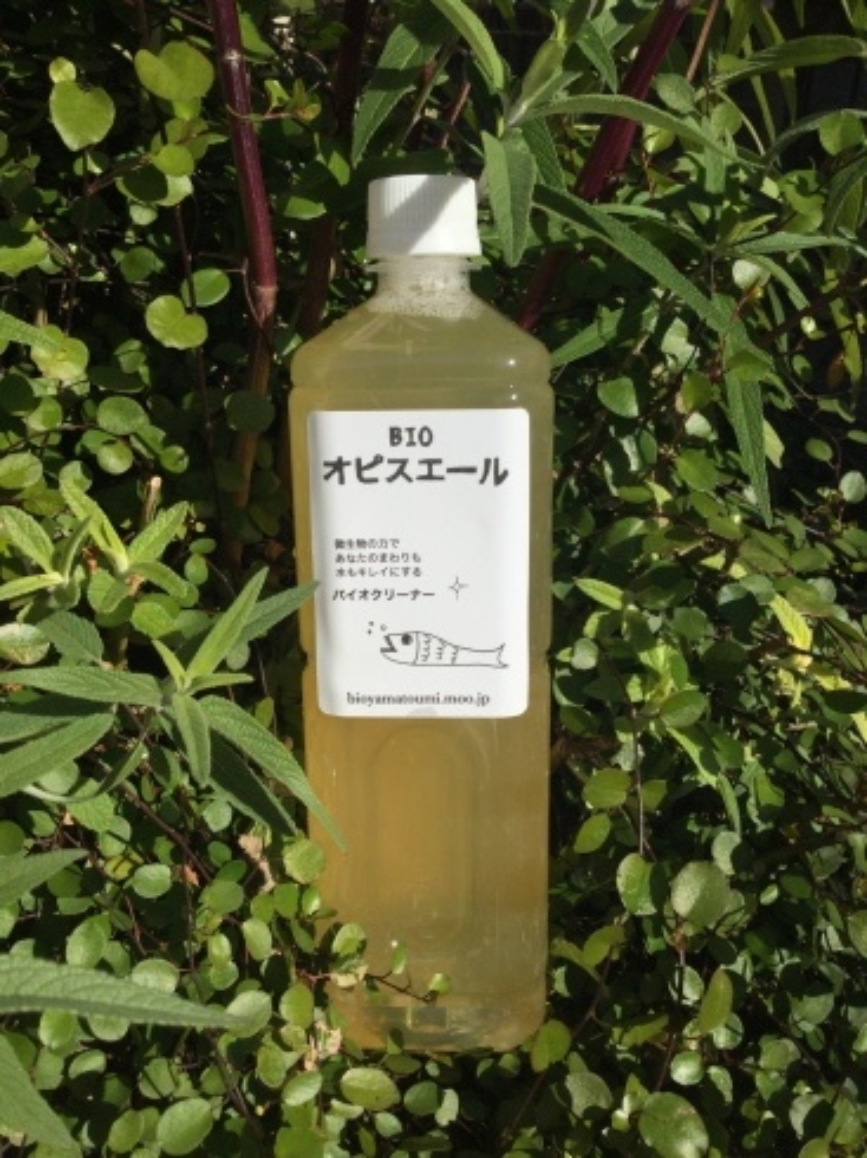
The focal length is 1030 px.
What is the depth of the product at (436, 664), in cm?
31.7
